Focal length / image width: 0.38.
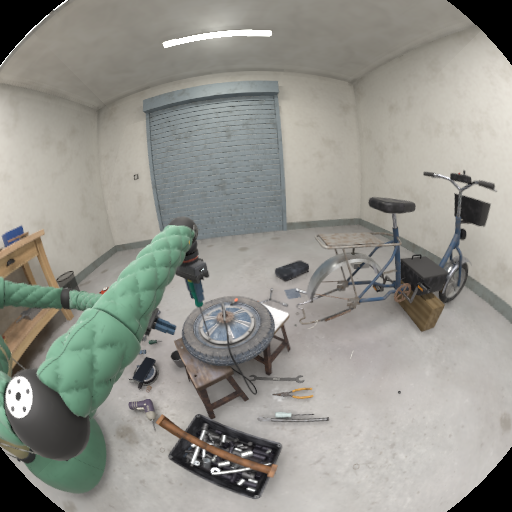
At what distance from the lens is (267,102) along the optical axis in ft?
7.32

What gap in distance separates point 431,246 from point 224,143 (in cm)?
306.6

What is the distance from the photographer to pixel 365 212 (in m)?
2.92

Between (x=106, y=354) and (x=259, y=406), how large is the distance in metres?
0.79

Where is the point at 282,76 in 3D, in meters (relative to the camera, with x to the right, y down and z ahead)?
(0.415, -2.812, 2.063)

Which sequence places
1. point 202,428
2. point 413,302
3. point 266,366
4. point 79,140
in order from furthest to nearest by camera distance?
point 79,140 → point 413,302 → point 266,366 → point 202,428

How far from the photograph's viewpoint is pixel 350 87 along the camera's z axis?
2.15 m

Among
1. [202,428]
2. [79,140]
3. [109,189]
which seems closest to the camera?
[202,428]

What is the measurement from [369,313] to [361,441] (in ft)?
2.88

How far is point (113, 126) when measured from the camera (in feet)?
6.69

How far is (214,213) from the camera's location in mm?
2843

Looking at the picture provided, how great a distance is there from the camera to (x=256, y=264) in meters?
2.01

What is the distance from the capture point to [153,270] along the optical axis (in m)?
0.29

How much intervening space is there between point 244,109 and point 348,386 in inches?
127.55

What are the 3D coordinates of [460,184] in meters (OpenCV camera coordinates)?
(2.035, -0.712, 1.028)

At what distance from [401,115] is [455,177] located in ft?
5.49

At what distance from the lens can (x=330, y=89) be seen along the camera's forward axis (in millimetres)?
2175

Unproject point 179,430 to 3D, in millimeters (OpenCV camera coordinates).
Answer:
(-224, 510, 365)

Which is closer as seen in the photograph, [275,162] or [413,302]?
[413,302]

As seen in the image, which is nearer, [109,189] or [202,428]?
[202,428]

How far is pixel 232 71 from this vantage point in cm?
195.6

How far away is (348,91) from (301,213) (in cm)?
246.2

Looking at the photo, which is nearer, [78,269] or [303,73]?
[78,269]
